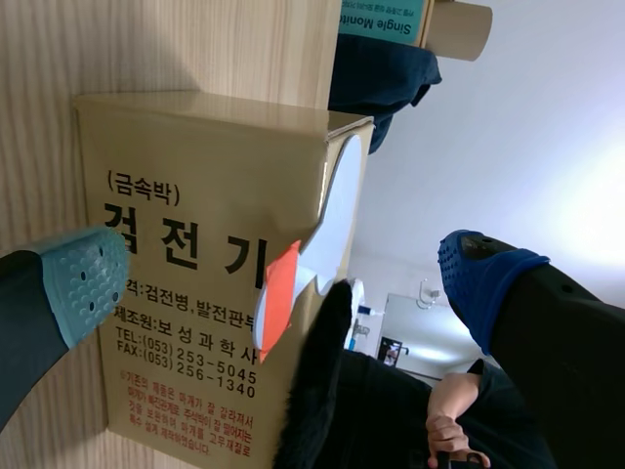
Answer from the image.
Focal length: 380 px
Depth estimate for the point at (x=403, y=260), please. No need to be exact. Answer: 248 cm
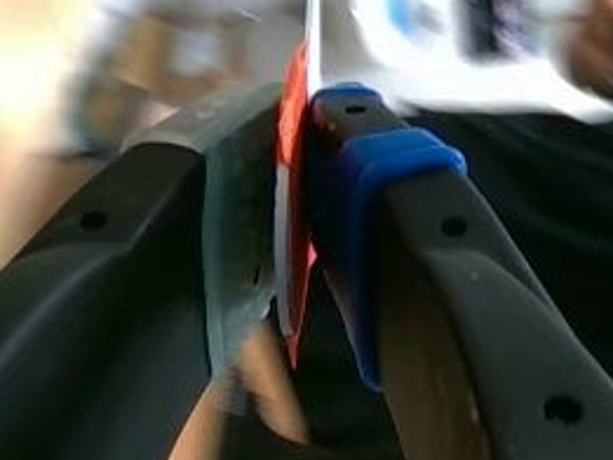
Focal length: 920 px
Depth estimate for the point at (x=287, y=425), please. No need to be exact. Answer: 78 cm
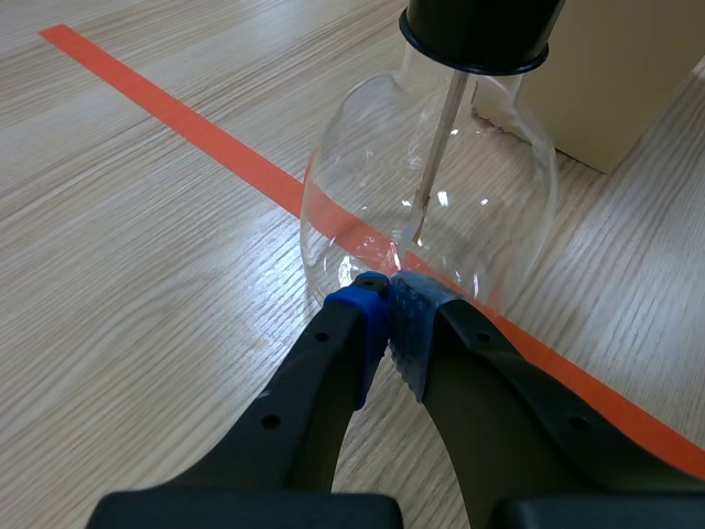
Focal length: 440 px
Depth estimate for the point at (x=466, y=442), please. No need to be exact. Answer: 9 cm
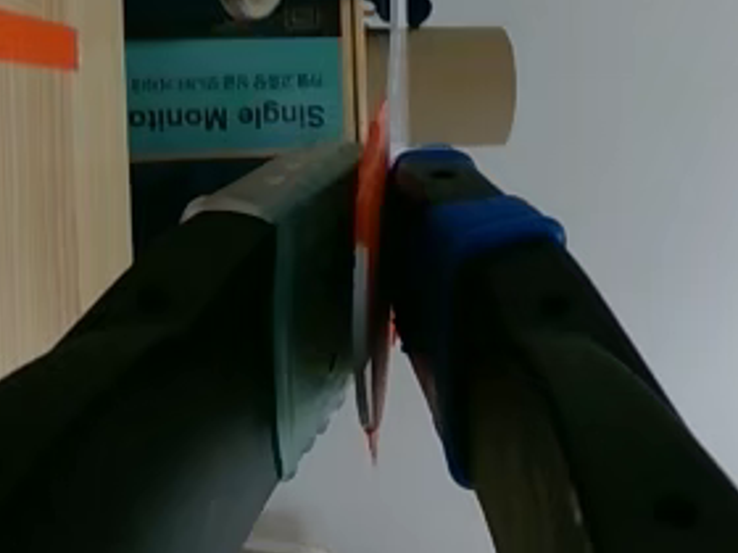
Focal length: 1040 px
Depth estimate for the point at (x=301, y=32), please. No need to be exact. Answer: 60 cm
